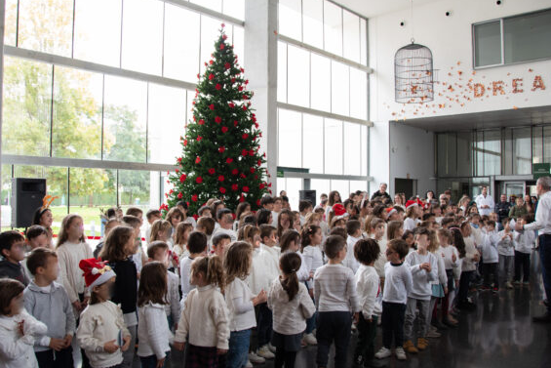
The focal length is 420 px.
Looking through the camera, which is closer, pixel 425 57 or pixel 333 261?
pixel 333 261

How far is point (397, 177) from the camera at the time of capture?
1750 cm

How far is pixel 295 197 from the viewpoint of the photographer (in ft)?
48.2

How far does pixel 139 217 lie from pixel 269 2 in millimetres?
8922

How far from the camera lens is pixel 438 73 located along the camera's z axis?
51.2 ft

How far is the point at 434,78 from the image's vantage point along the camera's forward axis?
51.4ft

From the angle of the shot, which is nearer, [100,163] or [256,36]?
[100,163]

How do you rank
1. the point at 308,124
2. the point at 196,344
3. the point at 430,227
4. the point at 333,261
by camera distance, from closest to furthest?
the point at 196,344
the point at 333,261
the point at 430,227
the point at 308,124

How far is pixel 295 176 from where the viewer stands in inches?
560

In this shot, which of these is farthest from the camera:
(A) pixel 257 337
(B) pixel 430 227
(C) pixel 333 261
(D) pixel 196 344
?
(B) pixel 430 227

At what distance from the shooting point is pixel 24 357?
103 inches

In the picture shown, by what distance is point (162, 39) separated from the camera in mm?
10957

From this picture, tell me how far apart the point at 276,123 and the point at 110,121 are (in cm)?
457

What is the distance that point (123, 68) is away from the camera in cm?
995

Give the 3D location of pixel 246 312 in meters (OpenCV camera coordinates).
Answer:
(-0.23, 1.00, 3.29)

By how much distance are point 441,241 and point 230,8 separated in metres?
9.88

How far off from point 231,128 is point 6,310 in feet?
18.9

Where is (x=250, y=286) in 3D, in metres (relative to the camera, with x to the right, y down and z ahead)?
(-0.24, 0.96, 3.97)

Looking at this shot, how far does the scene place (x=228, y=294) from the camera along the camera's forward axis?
3309 mm

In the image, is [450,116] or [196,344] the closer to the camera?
[196,344]

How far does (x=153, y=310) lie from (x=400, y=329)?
2604 mm

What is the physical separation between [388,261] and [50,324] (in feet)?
10.3

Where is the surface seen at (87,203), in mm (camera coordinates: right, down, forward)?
(-4056, 423, 9259)
